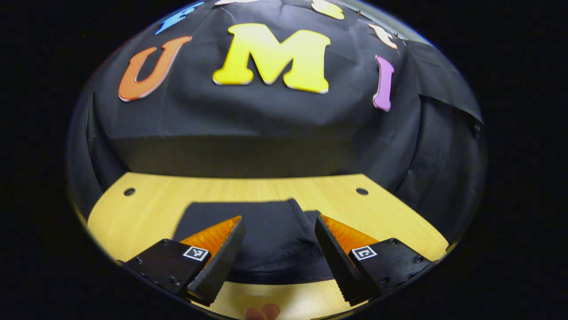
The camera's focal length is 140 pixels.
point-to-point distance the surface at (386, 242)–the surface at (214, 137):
0.414 m.
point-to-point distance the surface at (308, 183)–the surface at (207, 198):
0.324 m.
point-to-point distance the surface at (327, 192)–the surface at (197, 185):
0.419 m.
